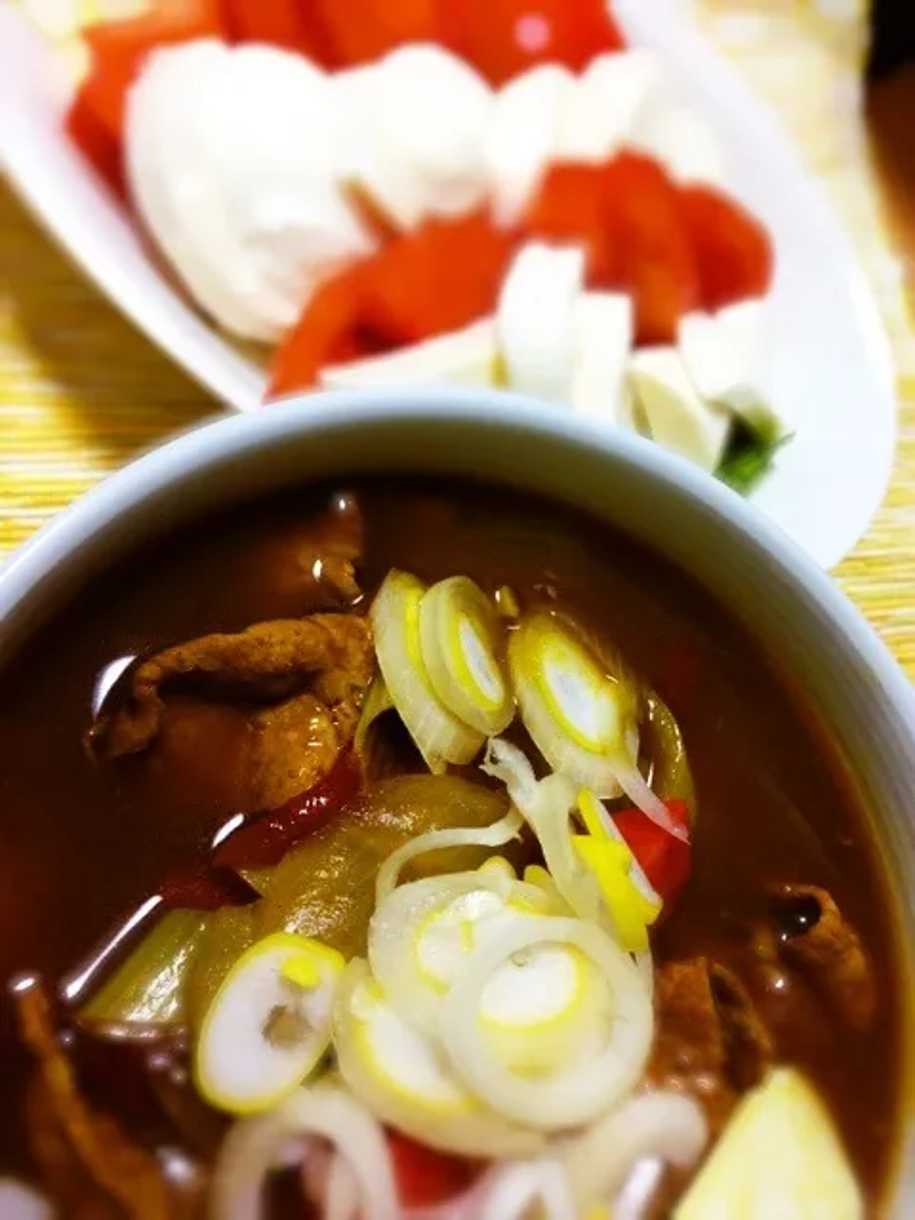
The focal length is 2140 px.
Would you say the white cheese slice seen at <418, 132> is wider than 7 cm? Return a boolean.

False

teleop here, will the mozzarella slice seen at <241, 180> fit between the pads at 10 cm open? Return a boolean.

True

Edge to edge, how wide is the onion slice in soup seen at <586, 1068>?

2.6 cm

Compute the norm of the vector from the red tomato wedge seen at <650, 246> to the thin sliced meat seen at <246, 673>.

13.3 cm

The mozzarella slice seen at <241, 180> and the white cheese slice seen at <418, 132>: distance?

3.2 cm

